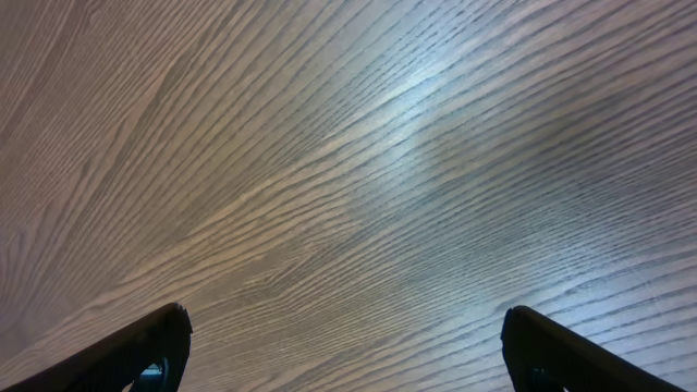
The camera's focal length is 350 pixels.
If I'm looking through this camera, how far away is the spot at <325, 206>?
27.6 centimetres
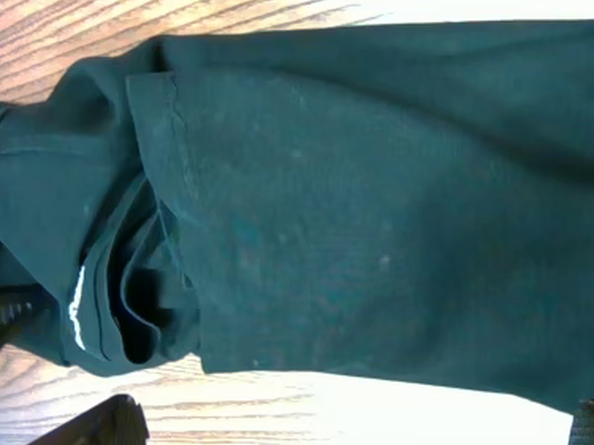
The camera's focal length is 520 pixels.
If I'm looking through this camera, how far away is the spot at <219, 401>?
33.3 centimetres
